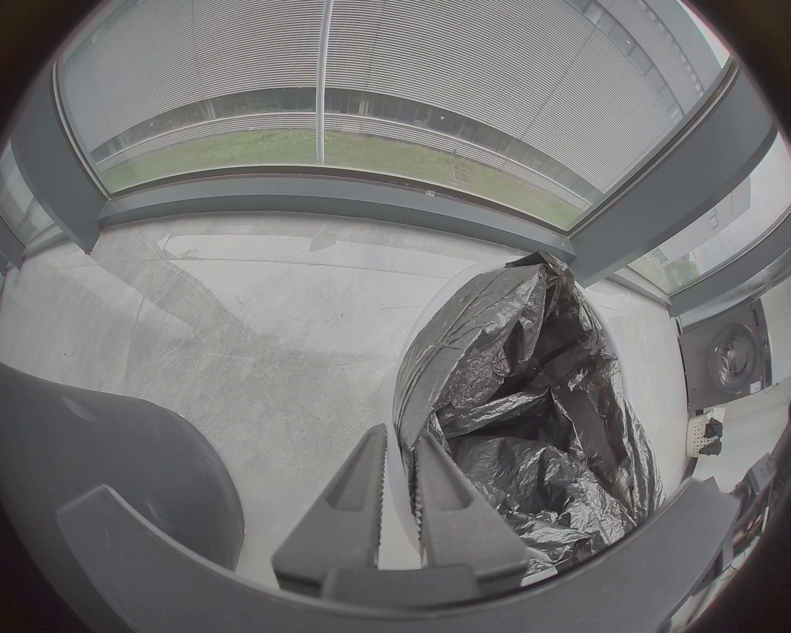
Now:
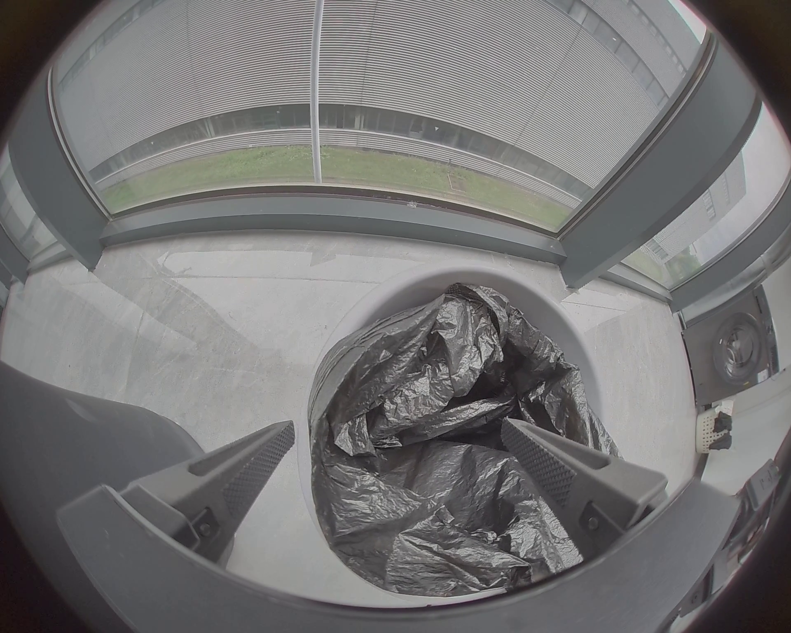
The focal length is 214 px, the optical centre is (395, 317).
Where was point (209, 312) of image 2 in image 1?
[215, 298]
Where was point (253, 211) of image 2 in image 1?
[262, 192]
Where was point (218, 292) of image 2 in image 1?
[224, 277]
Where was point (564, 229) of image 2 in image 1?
[574, 228]
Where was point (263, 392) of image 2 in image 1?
[276, 383]
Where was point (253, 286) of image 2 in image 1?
[263, 271]
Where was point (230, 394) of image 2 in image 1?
[239, 384]
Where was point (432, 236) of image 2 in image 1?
[447, 226]
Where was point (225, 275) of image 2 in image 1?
[231, 259]
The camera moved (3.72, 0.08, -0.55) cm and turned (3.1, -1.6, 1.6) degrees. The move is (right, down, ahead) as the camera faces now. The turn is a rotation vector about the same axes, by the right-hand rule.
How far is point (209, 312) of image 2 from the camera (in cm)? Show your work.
In image 1: (215, 298)
Lens distortion: too large to triangulate
Depth by eye ≈ 31.0 cm
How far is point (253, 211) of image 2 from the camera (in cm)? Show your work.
In image 1: (262, 192)
Lens distortion: too large to triangulate
Depth by eye ≈ 35.7 cm
